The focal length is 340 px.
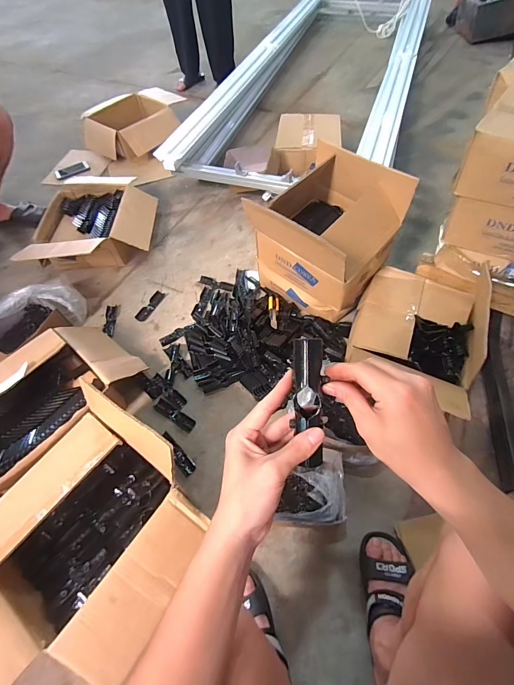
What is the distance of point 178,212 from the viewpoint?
1.390 meters

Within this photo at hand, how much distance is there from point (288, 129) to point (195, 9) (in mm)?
970

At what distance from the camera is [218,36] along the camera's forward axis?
1.763m

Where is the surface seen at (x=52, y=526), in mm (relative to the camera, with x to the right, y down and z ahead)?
(-445, 398, 763)

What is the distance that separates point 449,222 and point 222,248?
2.524 ft

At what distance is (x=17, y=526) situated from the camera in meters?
0.657

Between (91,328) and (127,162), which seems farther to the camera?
(127,162)

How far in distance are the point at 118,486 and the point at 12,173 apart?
66.93 inches

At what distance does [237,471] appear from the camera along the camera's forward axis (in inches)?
13.03

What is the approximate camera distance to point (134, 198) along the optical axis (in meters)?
1.236

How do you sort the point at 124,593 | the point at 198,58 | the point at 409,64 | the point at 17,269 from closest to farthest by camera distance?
the point at 124,593 < the point at 17,269 < the point at 409,64 < the point at 198,58

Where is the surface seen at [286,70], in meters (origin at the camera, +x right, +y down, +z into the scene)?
(0.189, -1.774, 2.086)

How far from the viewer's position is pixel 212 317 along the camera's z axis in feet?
3.492

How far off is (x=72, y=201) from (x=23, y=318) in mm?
516

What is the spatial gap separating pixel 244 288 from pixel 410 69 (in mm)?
1439

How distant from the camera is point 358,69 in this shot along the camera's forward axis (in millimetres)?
2010

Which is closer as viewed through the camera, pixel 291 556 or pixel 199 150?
pixel 291 556

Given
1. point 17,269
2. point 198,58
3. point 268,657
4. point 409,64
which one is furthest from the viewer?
point 198,58

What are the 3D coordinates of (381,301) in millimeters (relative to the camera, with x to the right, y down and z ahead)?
(351, -118, 931)

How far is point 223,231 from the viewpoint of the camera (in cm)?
131.2

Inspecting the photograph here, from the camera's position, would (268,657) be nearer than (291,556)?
Yes

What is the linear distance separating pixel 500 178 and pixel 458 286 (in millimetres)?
328

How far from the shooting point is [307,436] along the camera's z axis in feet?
1.098
